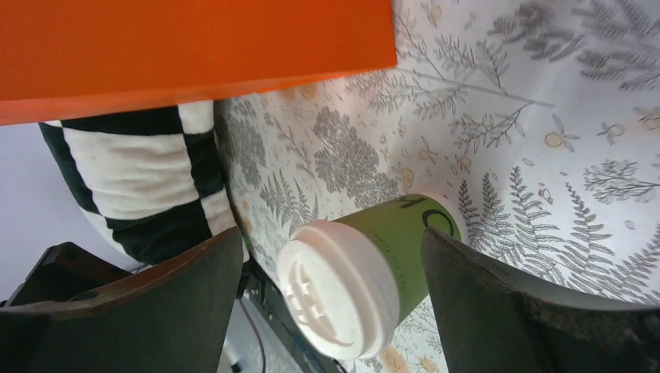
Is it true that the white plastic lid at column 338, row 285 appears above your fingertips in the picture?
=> No.
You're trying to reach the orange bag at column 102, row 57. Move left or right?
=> left
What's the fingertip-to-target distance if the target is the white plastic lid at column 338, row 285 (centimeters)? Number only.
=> 4.1
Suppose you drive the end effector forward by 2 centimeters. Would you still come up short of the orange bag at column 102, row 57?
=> Yes.
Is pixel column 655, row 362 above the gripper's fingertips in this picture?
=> No.
